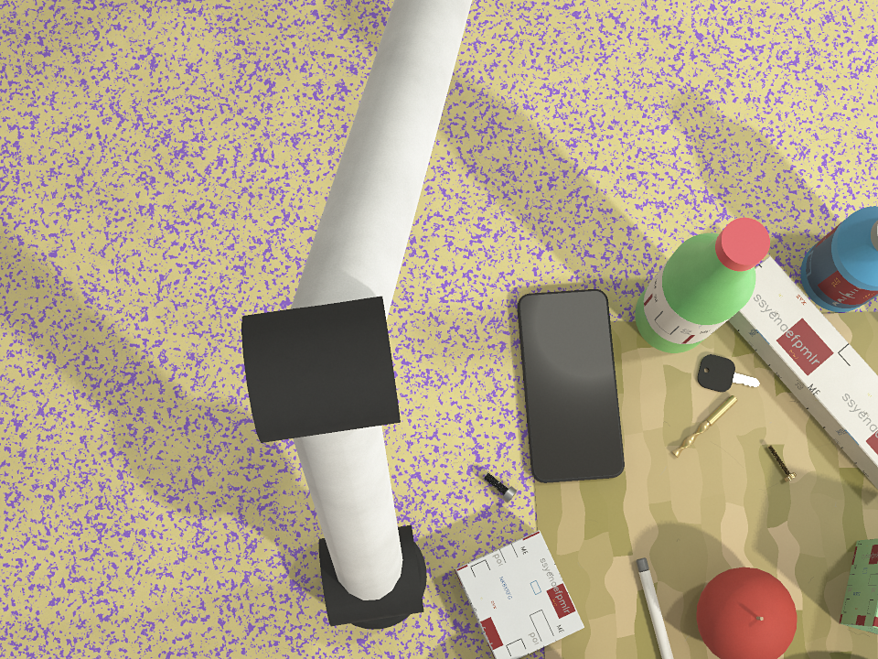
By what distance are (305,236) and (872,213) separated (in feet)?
1.400

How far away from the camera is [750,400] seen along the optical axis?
1030 mm

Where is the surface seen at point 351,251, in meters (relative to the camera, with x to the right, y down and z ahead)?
(-0.041, -0.036, 0.618)

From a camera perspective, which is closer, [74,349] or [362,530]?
[362,530]

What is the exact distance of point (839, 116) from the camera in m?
1.077

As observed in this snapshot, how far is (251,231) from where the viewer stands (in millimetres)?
1049

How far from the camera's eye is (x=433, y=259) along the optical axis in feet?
3.437

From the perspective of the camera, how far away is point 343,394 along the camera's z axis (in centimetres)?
57.2

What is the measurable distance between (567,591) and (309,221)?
13.74 inches

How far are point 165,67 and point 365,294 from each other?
540 millimetres

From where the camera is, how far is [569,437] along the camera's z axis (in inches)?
39.92

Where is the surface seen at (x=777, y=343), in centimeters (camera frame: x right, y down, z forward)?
(25.5, 1.1, 100.1)

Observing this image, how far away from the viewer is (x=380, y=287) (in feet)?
2.022

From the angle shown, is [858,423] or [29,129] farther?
[29,129]

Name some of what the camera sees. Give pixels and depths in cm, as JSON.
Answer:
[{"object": "bolt", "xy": [500, 488], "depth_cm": 100.6}, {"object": "phone", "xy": [570, 386], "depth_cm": 102.1}]

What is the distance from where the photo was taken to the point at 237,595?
996mm

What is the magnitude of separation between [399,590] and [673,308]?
0.885ft

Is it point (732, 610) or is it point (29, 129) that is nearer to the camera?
point (732, 610)
